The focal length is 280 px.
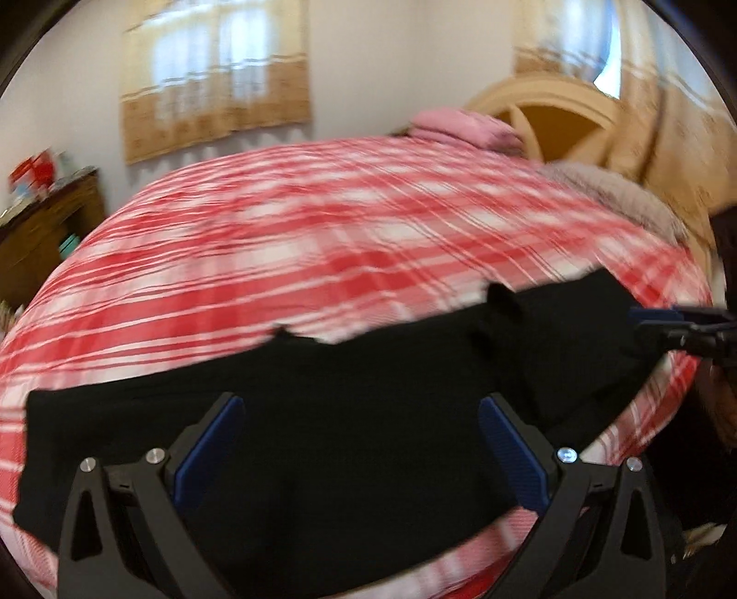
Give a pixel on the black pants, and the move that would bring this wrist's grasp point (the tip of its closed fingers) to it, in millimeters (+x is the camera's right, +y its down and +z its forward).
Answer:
(350, 406), offset (-5, 16, 21)

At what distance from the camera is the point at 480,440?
0.445ft

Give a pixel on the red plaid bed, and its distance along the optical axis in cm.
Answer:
[323,240], 31.1 cm

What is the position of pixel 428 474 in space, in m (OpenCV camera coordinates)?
(0.034, 0.081, 0.123)

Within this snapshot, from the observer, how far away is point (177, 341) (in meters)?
0.191

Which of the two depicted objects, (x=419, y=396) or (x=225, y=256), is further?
(x=225, y=256)

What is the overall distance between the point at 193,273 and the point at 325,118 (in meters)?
2.055

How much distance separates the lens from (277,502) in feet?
0.356

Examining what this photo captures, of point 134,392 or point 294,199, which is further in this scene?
point 294,199

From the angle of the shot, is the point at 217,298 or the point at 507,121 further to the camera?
the point at 507,121

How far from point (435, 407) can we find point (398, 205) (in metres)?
0.335

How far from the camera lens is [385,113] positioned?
72.06 inches

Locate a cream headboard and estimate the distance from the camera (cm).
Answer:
(553,120), 87.5 cm

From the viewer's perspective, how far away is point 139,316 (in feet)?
0.685

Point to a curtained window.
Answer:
(217, 79)

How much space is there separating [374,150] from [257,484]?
999mm

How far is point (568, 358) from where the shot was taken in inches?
6.83

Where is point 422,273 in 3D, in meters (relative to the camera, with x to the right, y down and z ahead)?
(0.059, -0.039, 0.261)

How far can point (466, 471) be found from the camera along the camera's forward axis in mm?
123

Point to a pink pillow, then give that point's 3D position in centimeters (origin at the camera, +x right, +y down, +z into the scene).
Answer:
(461, 127), at (47.2, -87.2, 104.4)

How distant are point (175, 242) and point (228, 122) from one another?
1.753 meters

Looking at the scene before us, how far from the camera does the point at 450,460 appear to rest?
0.128 metres
